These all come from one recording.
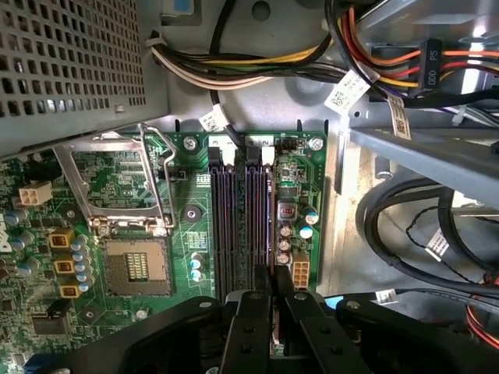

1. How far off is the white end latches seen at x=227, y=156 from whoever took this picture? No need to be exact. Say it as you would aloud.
Sixteen centimetres
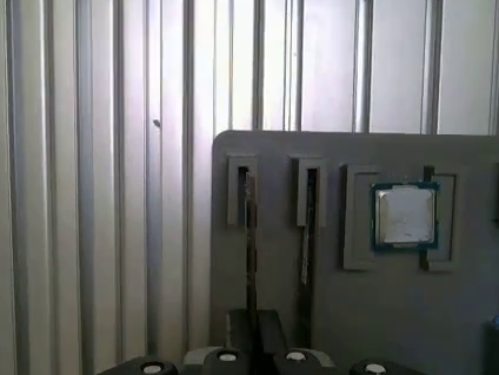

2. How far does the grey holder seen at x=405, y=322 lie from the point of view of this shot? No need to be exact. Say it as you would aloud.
Twenty-seven centimetres
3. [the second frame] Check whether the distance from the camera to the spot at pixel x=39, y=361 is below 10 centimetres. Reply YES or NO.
NO
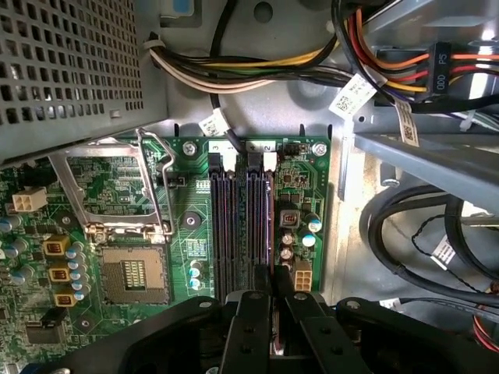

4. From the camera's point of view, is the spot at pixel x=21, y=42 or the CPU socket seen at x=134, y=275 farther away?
The CPU socket seen at x=134, y=275
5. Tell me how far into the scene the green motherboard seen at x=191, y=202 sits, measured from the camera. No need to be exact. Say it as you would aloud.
Eighteen centimetres
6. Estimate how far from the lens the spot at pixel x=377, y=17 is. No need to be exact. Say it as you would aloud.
Eleven centimetres
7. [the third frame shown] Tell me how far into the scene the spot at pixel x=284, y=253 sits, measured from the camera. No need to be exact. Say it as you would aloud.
Eighteen centimetres
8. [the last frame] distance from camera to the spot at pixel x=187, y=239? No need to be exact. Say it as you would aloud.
Nineteen centimetres
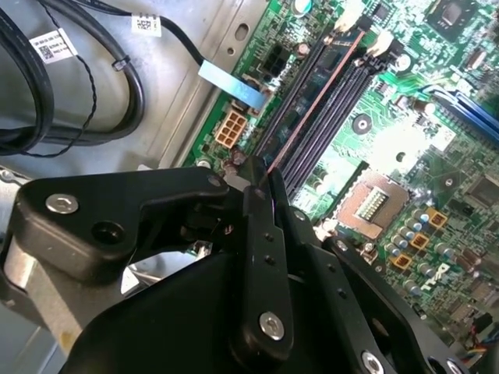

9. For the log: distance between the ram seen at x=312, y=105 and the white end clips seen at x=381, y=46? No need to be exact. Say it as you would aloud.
Four centimetres
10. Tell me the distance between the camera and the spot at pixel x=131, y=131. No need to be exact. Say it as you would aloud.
Eighteen centimetres
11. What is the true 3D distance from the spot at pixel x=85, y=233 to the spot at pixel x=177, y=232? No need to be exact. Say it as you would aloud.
Four centimetres
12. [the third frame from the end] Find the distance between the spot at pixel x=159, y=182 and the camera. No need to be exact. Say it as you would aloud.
Twenty-seven centimetres
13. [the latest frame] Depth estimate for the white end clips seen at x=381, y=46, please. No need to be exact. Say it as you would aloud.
Fifteen centimetres
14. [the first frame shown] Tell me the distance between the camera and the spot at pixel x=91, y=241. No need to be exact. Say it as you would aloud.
Nineteen centimetres
